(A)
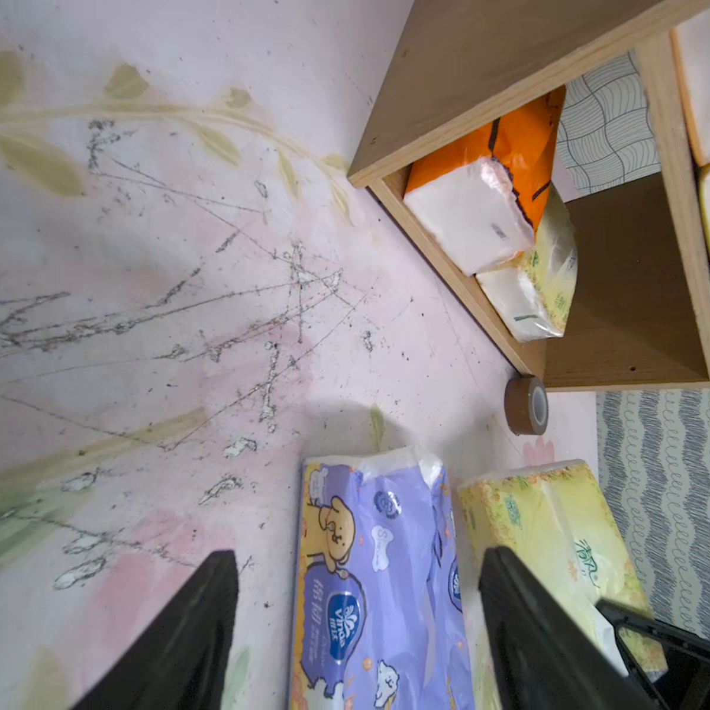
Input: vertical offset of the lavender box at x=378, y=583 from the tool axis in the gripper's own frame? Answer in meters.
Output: 0.095m down
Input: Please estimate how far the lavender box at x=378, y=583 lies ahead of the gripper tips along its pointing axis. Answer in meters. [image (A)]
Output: around 0.061m
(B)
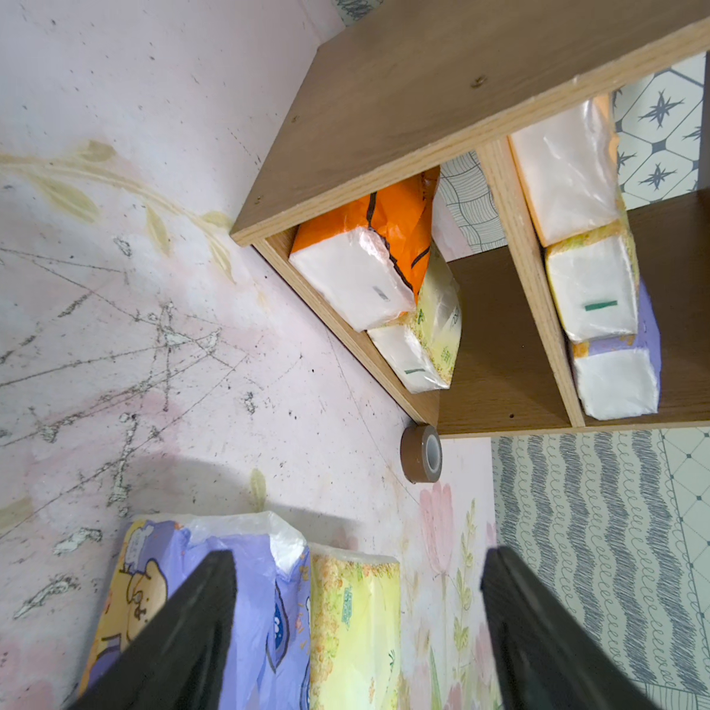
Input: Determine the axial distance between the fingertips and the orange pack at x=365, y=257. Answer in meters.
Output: around 0.199m
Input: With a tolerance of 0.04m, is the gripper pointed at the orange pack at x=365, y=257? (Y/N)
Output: Y
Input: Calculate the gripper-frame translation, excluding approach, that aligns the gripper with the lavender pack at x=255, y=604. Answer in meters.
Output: 0.048m left; 0.095m down
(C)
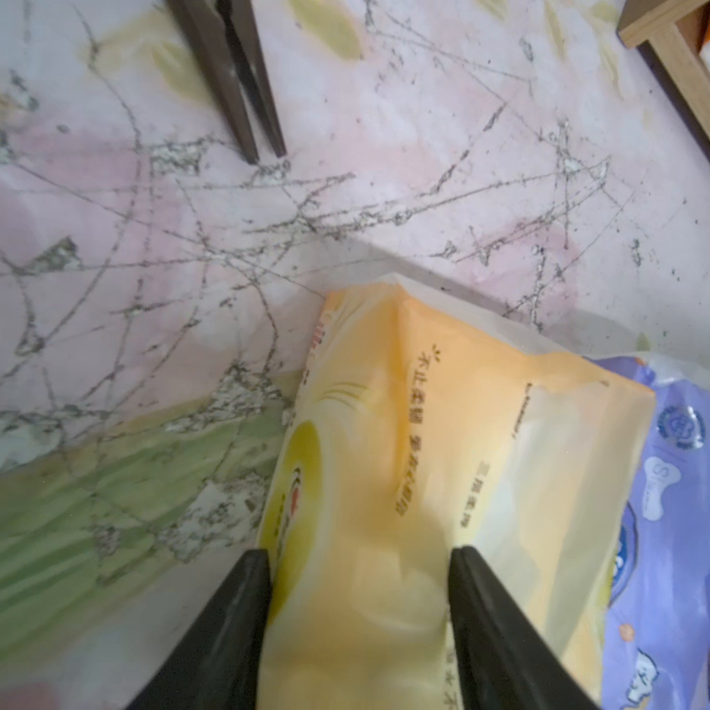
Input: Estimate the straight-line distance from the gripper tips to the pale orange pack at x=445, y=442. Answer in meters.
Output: around 0.036m
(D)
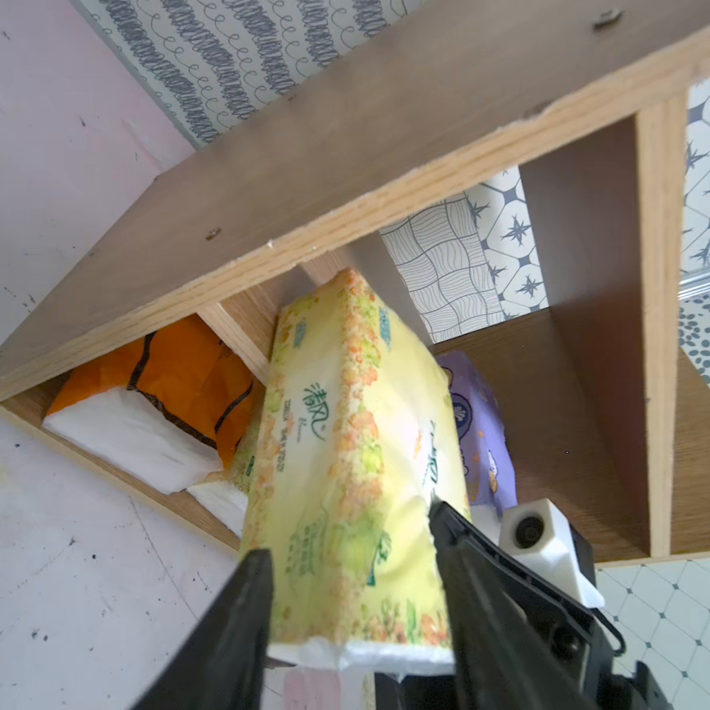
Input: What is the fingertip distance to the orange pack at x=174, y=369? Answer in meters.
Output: around 0.170m
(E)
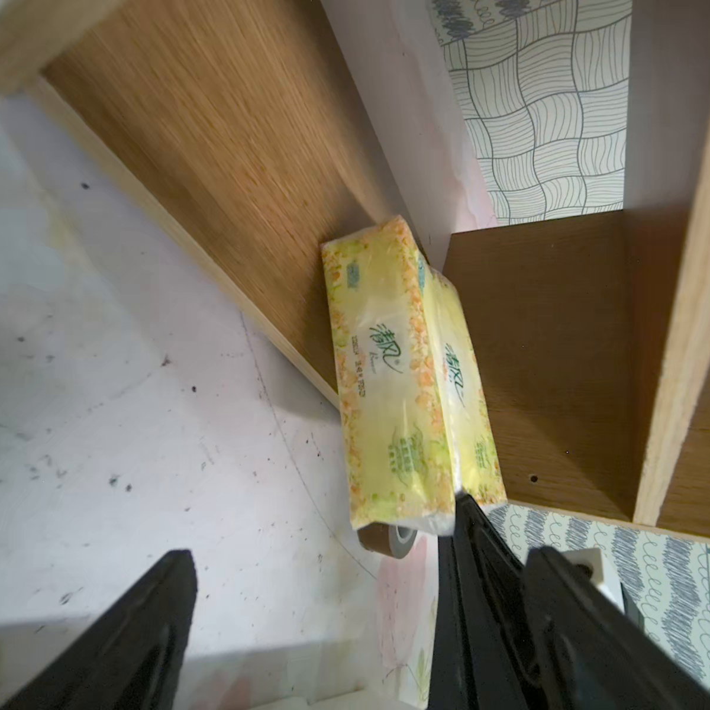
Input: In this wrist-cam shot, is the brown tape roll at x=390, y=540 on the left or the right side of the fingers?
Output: right
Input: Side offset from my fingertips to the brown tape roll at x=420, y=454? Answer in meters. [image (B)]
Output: 0.062m right
